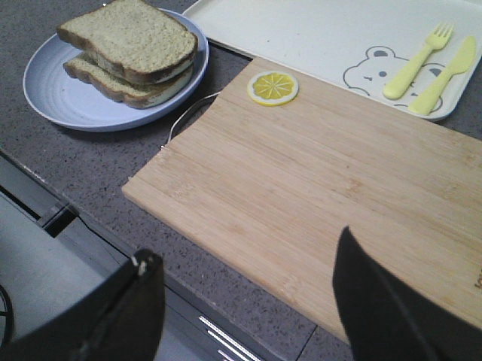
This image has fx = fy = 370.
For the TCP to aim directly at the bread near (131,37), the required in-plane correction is 130 millimeters to the left and 65 millimeters up.
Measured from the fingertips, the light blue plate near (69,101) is 419 millimeters away.
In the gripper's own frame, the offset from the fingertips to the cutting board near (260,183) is 16 millimeters to the right, 64 millimeters down and 229 millimeters forward.
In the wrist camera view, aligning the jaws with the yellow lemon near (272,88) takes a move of 33 millimeters to the right and 12 millimeters up.
